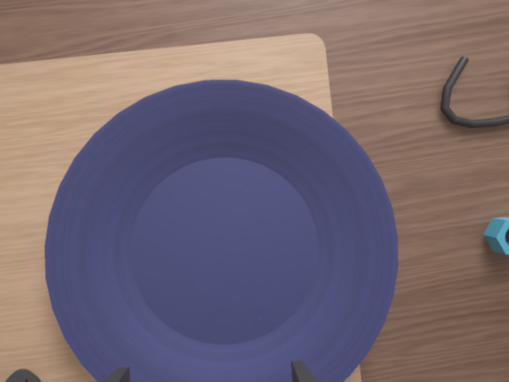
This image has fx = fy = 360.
In the approach direction, what's the distance between the fingertips and the plate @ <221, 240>?
5.4in
In the approach direction, what's the distance between the fingertips and point <485, 298>?
5.6in
What is the vertical displacement of the plate from the gripper axis in the gripper's frame?
Up: 0.7in
Point <485, 298> is on the left or the right of the end effector?
Right
